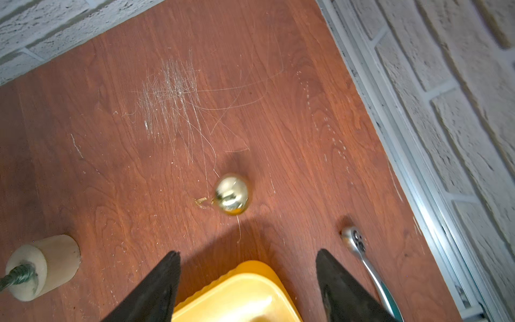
Measure the gap from the fingertips to the yellow tray located at (247, 295). Use inches. A rough figure will do. -> 9
